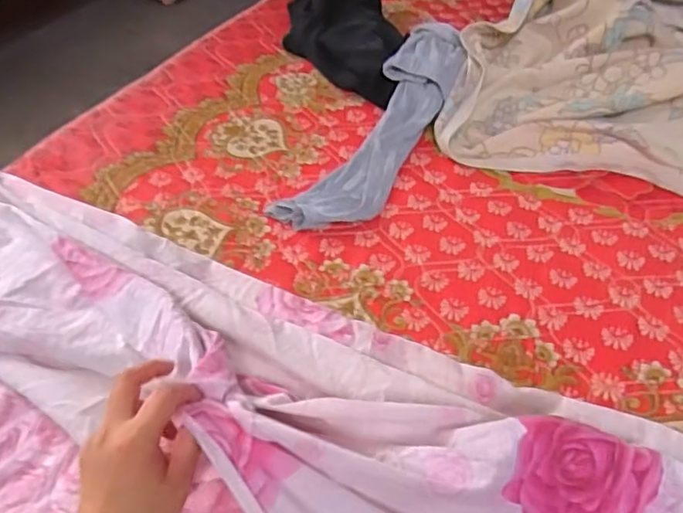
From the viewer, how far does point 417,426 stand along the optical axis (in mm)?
520

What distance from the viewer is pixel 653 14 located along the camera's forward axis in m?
0.858

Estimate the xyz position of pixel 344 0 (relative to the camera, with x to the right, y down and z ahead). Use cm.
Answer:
(0.7, -51.2, 120.3)

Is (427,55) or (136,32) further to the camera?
(136,32)

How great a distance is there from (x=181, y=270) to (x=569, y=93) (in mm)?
629

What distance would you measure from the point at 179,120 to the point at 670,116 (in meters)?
0.727

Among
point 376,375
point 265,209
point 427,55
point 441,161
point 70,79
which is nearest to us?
point 376,375

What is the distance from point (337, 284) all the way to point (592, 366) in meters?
0.284

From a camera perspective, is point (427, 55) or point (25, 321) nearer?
point (25, 321)

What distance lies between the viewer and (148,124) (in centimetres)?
95.1

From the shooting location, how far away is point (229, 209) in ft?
2.588

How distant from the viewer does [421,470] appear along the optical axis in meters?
0.476

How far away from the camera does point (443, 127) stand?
926mm

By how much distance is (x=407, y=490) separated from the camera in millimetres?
467

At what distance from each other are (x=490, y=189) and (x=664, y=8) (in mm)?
383

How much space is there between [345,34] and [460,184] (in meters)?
0.418

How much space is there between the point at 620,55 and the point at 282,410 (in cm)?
72.8

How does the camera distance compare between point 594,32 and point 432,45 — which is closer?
point 594,32

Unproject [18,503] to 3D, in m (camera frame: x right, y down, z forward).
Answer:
(-0.267, 0.204, 0.497)

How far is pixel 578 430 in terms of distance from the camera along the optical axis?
0.488 m

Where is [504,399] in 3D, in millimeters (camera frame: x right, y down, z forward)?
(154, 134, 567)

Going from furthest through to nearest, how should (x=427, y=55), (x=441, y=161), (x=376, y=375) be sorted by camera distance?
1. (x=427, y=55)
2. (x=441, y=161)
3. (x=376, y=375)

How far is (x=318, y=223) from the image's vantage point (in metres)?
0.764
